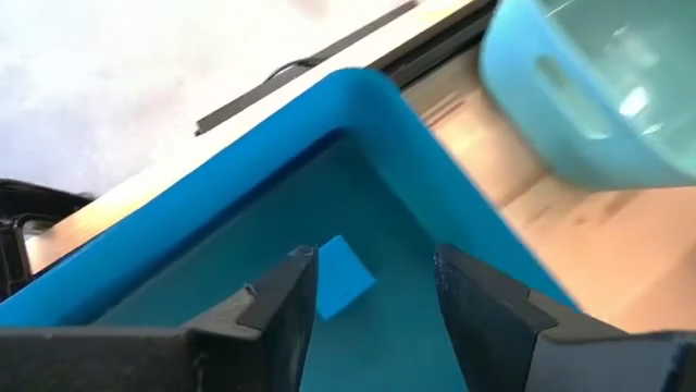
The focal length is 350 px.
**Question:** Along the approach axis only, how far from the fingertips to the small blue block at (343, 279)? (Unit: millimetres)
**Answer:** 50 millimetres

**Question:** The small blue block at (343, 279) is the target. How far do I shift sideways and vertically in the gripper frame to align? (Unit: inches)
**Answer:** left 0.5 inches, down 1.5 inches

